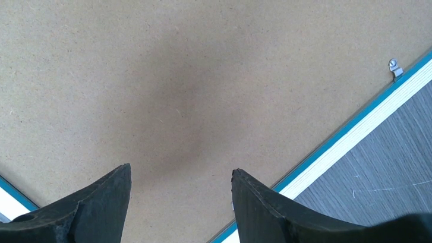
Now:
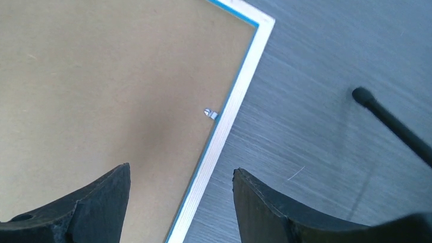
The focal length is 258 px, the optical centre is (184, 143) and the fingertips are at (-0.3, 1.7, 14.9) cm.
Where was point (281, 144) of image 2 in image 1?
[431, 144]
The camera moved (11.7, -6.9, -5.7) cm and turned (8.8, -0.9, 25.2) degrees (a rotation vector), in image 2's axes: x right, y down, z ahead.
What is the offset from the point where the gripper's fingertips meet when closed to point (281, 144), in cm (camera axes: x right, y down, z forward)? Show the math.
Match in image 1: (431, 144)
Lens distortion: small
Corrected for the turn = (431, 144) rotated by (-8.8, 0.9, -25.2) degrees = (419, 77)
Disparity in x = 419 − 281 = 138 px
Pixels from centre = 419 − 184 = 235 px
Depth = (focal length × move right − pixels from centre × move ahead) / disparity = (258 × 11.7 − 235 × (-5.7)) / 138 = (3018.6 − (-1339.5)) / 138 = 4358.1 / 138 = 31.6 cm
Right of the camera = (x − centre x) × depth / focal length = (281 − 184) × 31.6 / 258 = 11.9 cm
Down from the camera = (y − centre y) × depth / focal length = (144 − 143) × 31.6 / 258 = 0.1 cm
From the fingertips = (right, down, depth) − fingertips = (11.9, 0.1, 31.6) − (-0.3, 1.7, 14.9) = (12.2, -1.6, 16.7) cm
Between the fingers? no
